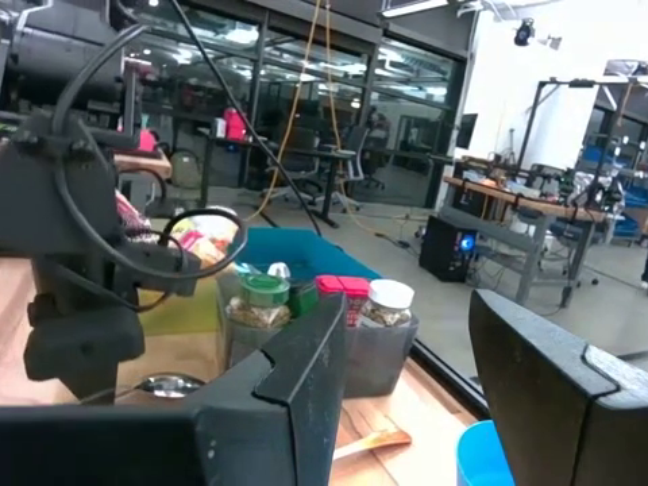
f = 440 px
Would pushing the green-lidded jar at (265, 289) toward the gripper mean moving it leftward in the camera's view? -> No.
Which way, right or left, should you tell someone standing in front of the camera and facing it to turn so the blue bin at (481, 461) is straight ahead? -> Left.
